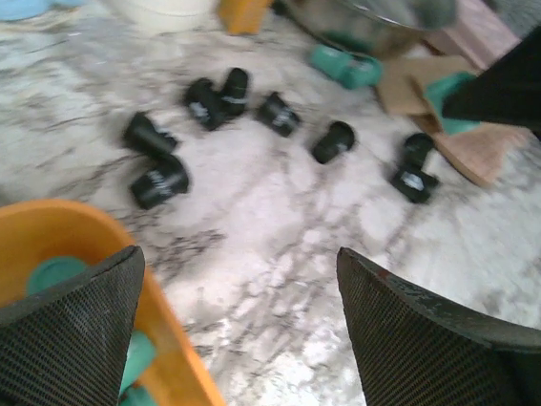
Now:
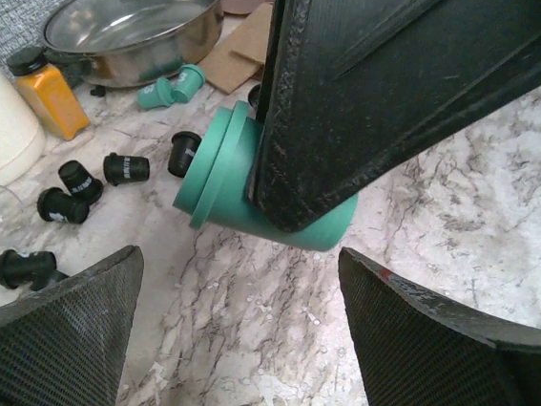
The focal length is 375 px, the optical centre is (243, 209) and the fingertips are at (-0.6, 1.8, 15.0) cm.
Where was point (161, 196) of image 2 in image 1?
[291, 163]
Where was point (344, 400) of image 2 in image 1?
out of view
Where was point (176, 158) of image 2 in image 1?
[328, 144]
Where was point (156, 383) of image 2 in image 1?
[218, 336]
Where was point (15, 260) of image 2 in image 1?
[151, 128]
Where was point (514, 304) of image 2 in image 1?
out of view
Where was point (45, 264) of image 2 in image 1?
[165, 145]
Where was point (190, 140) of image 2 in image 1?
[347, 136]
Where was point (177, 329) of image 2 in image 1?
[256, 301]
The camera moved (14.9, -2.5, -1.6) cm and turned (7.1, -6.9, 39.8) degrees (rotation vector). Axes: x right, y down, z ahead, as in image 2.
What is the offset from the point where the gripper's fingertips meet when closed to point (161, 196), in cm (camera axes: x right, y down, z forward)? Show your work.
Match in image 1: (291, 163)
Lens distortion: small
Without the rotation = (291, 163) rotated by (-7.1, 6.9, -39.8) degrees = (308, 170)
Shift in x = 308 - 161 = 147 px
Pixels from centre = 308 - 243 = 65 px
Depth = (focal length · move right - pixels from centre · move ahead) / shift = (375 · 14.9 - 65 · (-1.6)) / 147 = (5587.5 - (-104)) / 147 = 5691.5 / 147 = 38.7 cm
Right of the camera = (x - centre x) · depth / focal length = (161 - 243) · 38.7 / 375 = -8.5 cm
Down from the camera = (y - centre y) · depth / focal length = (196 - 209) · 38.7 / 375 = -1.3 cm
From the fingertips = (right, down, depth) - fingertips = (-8.5, -1.3, 38.7) - (-0.6, 1.8, 15.0) = (-7.9, -3.1, 23.7) cm
Between the fingers? no
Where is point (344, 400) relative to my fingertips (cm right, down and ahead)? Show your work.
Match in image 1: out of view, so can't triangulate
Depth by eye ≈ 24.3 cm
Right of the camera ≈ 6.7 cm
Down from the camera ≈ 12.5 cm
From the fingertips = (right, down, depth) - fingertips = (6.7, 12.5, 24.3) - (-0.6, 1.8, 15.0) = (7.3, 10.7, 9.3) cm
Between the fingers? no
